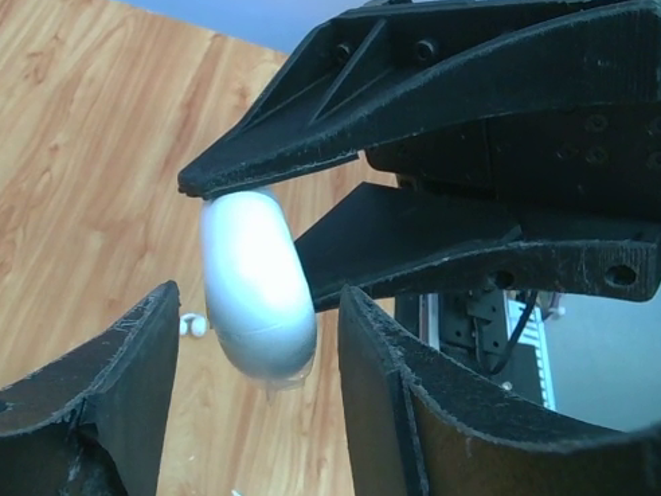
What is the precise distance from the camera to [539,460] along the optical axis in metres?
0.045

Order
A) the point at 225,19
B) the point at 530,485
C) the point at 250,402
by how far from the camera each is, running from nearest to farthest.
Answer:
the point at 530,485, the point at 250,402, the point at 225,19

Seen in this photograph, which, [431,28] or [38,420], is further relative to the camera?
[431,28]

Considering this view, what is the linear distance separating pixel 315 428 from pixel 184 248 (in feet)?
0.665

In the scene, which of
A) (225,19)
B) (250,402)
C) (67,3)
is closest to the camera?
(250,402)

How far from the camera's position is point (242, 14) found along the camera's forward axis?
2.497 ft

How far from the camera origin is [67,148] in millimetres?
559

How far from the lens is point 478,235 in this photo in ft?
0.599

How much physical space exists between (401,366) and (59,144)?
0.558 metres

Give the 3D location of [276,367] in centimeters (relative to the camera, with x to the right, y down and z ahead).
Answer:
(-1.3, 2.7, 13.4)

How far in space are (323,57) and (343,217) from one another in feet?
0.184

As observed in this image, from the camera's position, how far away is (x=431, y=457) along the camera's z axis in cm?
6.9

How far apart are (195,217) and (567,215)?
1.429 ft

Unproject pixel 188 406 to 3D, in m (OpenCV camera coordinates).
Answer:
(-0.116, 0.129, 0.466)

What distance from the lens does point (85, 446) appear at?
2.62 inches

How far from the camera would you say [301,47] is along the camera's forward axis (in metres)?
0.185

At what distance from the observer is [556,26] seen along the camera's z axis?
0.452 ft

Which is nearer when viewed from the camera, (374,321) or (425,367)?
(425,367)

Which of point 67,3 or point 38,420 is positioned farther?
point 67,3

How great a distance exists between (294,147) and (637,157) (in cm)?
9.2

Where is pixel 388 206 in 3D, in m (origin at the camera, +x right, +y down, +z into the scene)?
(0.020, -0.015, 0.209)

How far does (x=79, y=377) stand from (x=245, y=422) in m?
0.412

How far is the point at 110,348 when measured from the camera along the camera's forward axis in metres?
0.095
